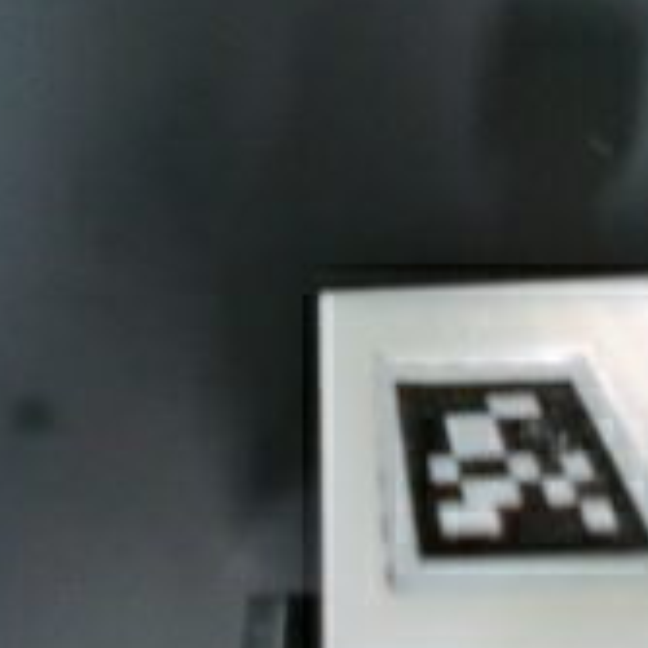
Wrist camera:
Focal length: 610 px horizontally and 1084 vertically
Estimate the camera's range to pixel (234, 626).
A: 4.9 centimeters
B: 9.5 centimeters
B
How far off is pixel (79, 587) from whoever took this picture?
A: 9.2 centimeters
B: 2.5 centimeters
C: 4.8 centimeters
A
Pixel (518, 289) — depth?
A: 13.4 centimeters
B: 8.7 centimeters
B
